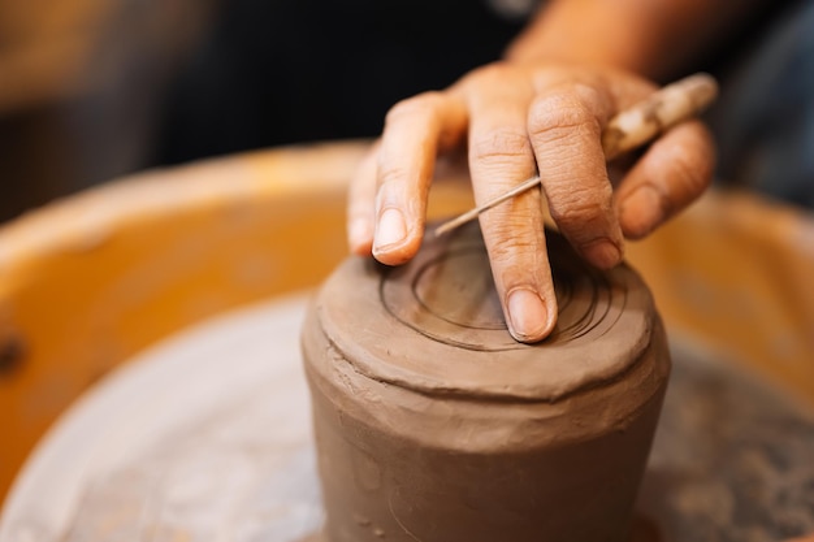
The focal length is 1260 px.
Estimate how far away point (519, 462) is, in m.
0.31
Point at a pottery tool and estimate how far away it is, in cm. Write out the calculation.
Location: (626, 130)
Endpoints: (436, 234), (714, 81)
Span in pixels = √((714 - 436)² + (234 - 81)²) = 317 px
Real span ≈ 9.5 cm
Depth = focal length · real span / span in pixels = 1260 · 9.5 / 317 = 37.8 cm
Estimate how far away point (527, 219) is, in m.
0.33
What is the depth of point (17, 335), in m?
0.47
